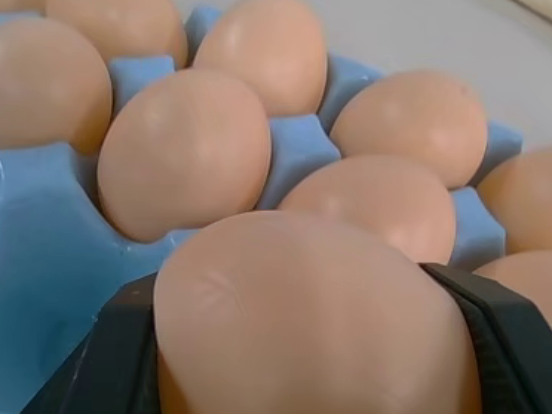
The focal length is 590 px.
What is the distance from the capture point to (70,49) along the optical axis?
162 millimetres

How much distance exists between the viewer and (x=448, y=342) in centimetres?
7.0

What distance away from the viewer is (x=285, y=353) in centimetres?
6.6

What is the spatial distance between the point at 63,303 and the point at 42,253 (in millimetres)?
13

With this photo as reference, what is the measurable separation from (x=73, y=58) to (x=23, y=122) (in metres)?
0.023

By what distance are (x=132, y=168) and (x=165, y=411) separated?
8.2 centimetres

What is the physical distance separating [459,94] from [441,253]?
0.062 m

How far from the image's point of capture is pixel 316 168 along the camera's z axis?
0.519ft

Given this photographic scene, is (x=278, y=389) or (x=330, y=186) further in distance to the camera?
(x=330, y=186)

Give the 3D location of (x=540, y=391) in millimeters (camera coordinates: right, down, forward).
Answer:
(28, 20, 61)

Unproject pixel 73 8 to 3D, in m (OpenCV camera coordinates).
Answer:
(-0.066, -0.064, 0.193)

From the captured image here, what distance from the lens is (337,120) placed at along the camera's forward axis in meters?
0.181

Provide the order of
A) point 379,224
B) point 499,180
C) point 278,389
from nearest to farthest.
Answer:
point 278,389
point 379,224
point 499,180

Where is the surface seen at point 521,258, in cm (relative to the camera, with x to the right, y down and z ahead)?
(6.4, 1.4, 15.1)

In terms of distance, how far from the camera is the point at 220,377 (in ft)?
0.219

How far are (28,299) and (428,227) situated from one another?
0.312ft

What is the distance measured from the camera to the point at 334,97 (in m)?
0.197

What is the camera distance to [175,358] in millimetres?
69

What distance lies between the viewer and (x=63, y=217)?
138mm

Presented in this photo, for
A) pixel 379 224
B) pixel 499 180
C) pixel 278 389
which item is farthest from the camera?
pixel 499 180

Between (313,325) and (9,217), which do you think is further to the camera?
(9,217)

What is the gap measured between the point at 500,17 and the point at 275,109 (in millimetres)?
194

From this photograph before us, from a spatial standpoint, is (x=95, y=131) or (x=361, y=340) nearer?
(x=361, y=340)
